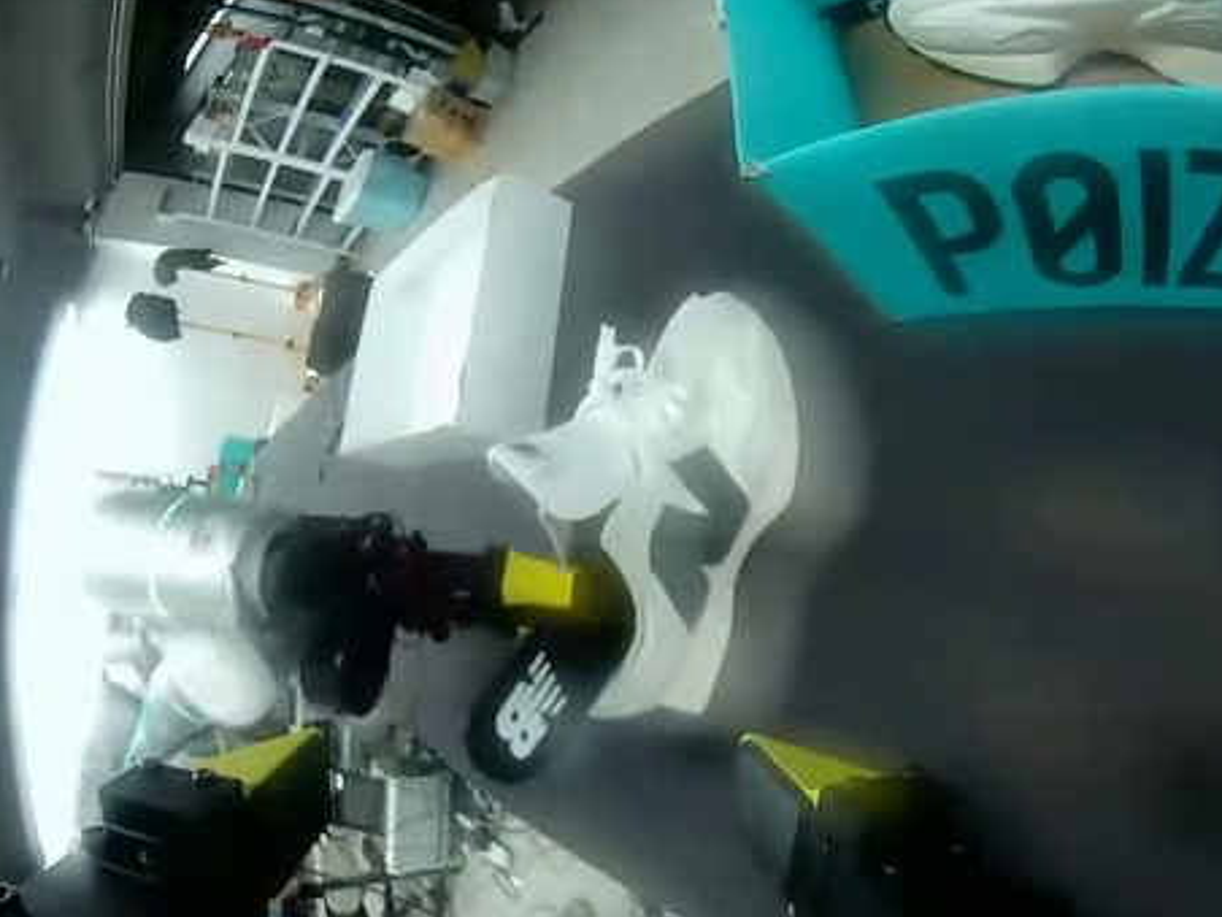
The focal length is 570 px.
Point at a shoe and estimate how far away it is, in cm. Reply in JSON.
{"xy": [679, 442], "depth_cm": 31.8}
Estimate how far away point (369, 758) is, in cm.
214.1
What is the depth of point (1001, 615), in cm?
21.7
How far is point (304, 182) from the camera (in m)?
3.659
